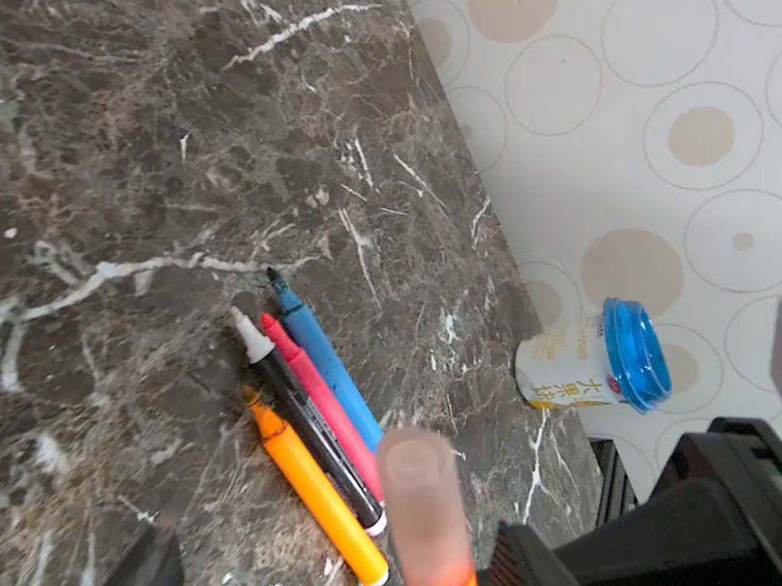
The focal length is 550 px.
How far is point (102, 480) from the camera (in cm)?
20.4
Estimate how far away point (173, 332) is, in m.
0.247
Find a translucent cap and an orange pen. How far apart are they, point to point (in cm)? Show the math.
Translucent cap: pixel (418, 470), depth ≈ 10.5 cm
Orange pen: pixel (287, 452), depth ≈ 26.1 cm
Offset across the image ≈ 6.5 cm
Depth offset = 26.1 - 10.5 = 15.6 cm
Total distance = √(offset across the image² + depth offset²) = √(6.5² + 15.6²) = 16.9 cm
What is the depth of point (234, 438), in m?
0.255
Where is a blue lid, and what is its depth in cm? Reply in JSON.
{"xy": [636, 356], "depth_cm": 45.5}
